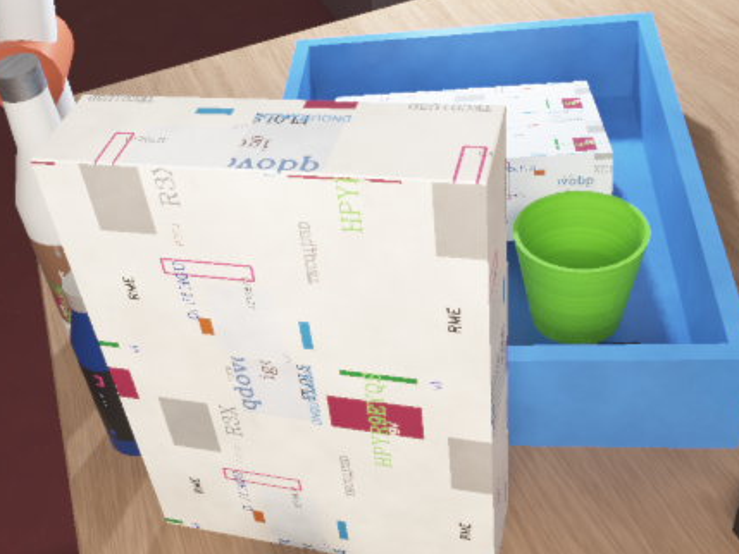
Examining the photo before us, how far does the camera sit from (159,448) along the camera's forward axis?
0.545 m

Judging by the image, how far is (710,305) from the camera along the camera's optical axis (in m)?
0.613

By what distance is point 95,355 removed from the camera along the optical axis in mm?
577

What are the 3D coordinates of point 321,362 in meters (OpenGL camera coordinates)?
(-0.023, -0.040, -0.464)

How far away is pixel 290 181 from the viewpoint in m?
0.395

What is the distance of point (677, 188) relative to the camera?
2.302 feet

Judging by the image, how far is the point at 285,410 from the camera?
49.5cm

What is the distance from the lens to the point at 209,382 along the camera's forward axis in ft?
1.623

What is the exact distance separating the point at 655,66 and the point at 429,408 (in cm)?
43.9

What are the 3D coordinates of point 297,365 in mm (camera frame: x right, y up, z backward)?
(-35, -42, -470)

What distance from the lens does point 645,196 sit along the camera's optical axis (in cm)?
78.9

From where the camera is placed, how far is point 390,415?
478mm

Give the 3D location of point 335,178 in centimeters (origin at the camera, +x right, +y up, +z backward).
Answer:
(-1.4, 3.9, -38.9)

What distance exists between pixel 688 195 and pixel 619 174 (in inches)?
5.74
